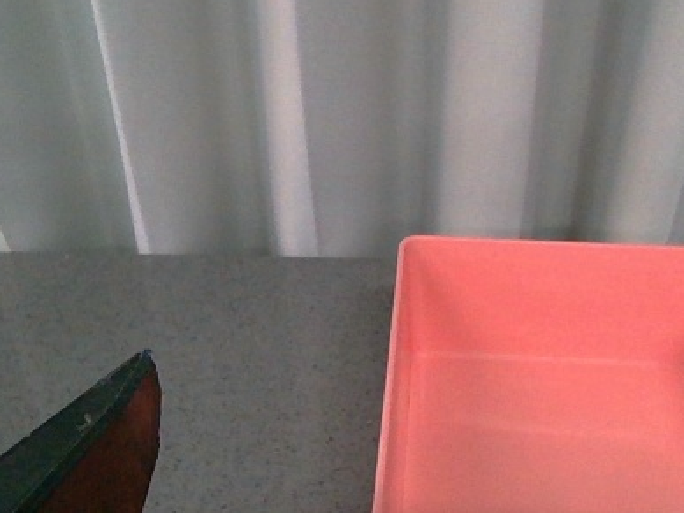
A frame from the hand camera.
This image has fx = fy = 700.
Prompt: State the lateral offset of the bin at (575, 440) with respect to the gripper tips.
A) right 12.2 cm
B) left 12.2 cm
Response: A

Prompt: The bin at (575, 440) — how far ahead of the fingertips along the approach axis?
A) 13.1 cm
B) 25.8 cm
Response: B

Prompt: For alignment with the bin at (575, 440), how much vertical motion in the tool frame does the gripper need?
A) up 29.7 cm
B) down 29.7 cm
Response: B

